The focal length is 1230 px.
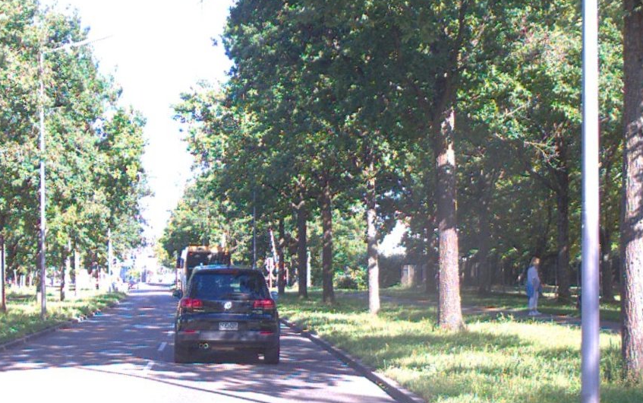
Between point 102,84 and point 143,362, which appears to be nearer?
point 143,362

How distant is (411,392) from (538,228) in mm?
54388

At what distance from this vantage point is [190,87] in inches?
1940

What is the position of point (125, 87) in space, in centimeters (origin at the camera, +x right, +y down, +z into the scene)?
(-866, -477, 5429)

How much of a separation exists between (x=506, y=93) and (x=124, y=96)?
102 feet

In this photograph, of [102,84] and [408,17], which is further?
[102,84]

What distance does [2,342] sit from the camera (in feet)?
88.6

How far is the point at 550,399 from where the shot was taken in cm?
1273

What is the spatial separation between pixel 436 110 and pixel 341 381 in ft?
30.0

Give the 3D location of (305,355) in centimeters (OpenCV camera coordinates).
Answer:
(-31, 285, 2369)

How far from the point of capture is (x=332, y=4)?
18654mm

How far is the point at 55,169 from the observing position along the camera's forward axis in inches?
1603

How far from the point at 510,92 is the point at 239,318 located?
814cm

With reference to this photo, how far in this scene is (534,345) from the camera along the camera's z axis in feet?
72.1

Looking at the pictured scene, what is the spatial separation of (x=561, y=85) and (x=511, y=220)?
46.9 meters

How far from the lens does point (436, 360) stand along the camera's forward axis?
61.1 feet

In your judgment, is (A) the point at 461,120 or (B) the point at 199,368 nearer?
(B) the point at 199,368

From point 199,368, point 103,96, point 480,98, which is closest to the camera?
point 199,368

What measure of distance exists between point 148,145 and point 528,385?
4181 cm

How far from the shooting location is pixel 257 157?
5302 centimetres

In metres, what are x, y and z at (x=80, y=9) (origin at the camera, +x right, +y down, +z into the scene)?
(-8.60, -6.49, 43.73)

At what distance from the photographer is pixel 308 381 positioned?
58.9 feet

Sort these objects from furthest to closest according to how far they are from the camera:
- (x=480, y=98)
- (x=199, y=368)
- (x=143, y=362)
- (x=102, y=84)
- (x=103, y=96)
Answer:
(x=102, y=84) > (x=103, y=96) > (x=480, y=98) > (x=143, y=362) > (x=199, y=368)
